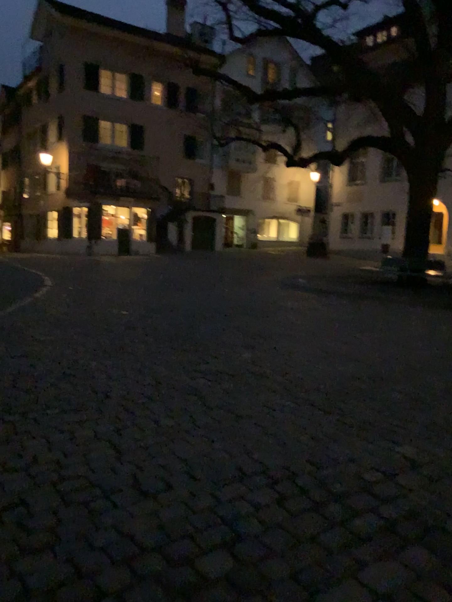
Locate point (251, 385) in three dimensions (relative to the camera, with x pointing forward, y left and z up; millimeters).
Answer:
(4234, -230, -785)

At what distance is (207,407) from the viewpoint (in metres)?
3.67

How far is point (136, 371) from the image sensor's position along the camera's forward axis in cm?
447

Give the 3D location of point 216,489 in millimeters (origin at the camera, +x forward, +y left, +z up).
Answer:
(2492, 43, -986)

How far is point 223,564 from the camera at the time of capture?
1936 millimetres

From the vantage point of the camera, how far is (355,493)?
2521 mm

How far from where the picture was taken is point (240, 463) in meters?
2.79

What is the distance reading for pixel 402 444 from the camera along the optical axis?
10.3 ft

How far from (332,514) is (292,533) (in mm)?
263

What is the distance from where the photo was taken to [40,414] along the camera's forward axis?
11.1ft

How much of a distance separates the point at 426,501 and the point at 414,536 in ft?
1.09

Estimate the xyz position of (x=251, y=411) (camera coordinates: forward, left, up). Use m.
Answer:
(3.62, -0.20, -0.86)

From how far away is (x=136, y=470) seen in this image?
2.65 metres

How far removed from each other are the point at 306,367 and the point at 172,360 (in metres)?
1.34

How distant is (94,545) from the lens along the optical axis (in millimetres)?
2012

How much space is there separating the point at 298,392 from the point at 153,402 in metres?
1.22

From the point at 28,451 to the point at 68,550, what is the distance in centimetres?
97
